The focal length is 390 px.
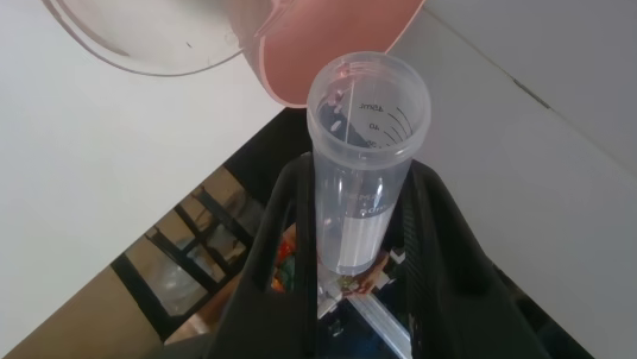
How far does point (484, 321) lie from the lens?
0.236ft

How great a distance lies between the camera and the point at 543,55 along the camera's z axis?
0.347m

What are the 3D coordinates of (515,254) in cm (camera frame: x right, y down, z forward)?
(25.9, 10.0, 50.0)

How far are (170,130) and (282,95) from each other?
114mm

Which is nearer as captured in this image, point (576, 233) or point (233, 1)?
point (233, 1)

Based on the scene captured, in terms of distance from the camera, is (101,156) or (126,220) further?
(126,220)

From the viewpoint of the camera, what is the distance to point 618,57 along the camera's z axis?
0.300 meters

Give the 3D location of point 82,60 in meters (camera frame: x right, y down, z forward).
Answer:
(-0.125, -0.063, 0.207)

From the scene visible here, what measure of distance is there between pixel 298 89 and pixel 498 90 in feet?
0.839

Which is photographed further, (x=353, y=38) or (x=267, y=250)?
(x=353, y=38)

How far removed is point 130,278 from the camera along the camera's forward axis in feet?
2.802

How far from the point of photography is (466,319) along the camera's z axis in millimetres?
72

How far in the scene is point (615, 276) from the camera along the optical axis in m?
0.419

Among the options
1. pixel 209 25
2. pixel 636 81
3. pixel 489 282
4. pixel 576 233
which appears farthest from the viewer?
pixel 576 233

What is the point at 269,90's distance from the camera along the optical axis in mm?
213

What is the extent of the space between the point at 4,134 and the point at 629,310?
0.586 meters

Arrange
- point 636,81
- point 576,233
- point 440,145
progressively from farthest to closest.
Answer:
point 440,145 > point 576,233 > point 636,81

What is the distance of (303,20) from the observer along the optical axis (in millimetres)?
282

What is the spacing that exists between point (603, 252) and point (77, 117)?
1.678 ft

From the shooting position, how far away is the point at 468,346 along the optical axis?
0.068 metres

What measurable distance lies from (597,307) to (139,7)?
0.543 m

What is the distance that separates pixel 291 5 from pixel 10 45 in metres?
0.167

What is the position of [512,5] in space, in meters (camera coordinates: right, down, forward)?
(0.173, -0.155, 0.342)
